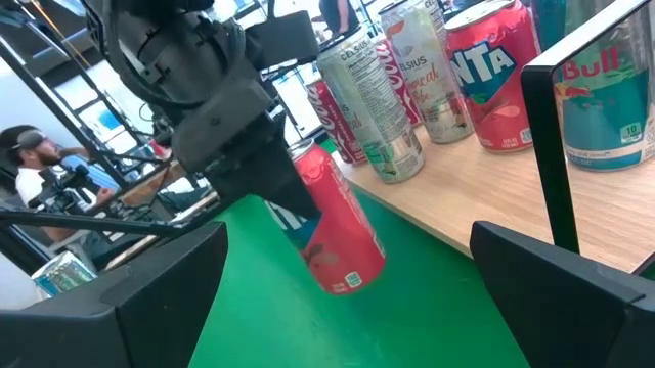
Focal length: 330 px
- I need the approach-axis distance from the fingertips to the red Coca-Cola can at x=319, y=95.
- about 0.313 metres
- Ignoring left-right and up-down, how far ahead of the fingers along the tool axis is the white can at x=351, y=67?
- about 0.218 metres
- In the wrist camera image, does the gripper need to move up or down to point straight at the white can at x=351, y=67?
- up
- Which way must you shift to be aligned with the red Coca-Cola can at x=319, y=95: left or right?
- left
